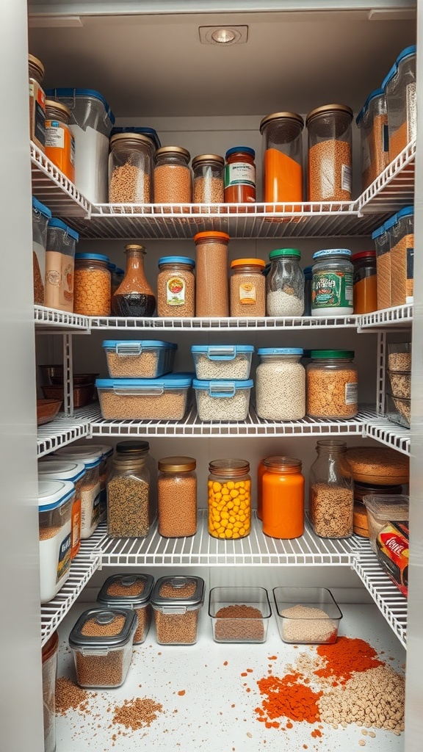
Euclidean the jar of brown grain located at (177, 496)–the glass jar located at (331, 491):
32.1 centimetres.
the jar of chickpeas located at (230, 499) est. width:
8.9 centimetres.
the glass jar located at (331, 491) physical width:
9.2 centimetres.
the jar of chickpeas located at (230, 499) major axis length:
16.8 centimetres.
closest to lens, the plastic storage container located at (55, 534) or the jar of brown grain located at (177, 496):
The plastic storage container.
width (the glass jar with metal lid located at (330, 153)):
8.3 centimetres.
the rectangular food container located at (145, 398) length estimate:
18.0 centimetres.
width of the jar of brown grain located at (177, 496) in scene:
8.0 centimetres.
